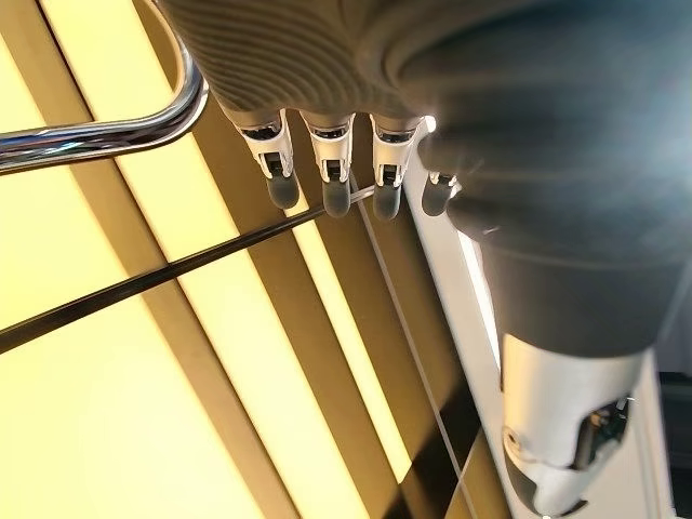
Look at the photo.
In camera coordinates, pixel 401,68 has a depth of 6.0 centimeters.
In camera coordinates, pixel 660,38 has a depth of 4.5 centimeters.
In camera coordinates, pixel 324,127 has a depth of 13.8 centimeters.
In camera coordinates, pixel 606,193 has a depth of 6.1 centimeters.
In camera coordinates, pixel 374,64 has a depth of 6.4 centimeters.
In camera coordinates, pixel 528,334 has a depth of 10.3 centimeters.
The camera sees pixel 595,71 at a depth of 4.9 centimeters.
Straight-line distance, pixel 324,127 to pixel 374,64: 7.8 centimeters.
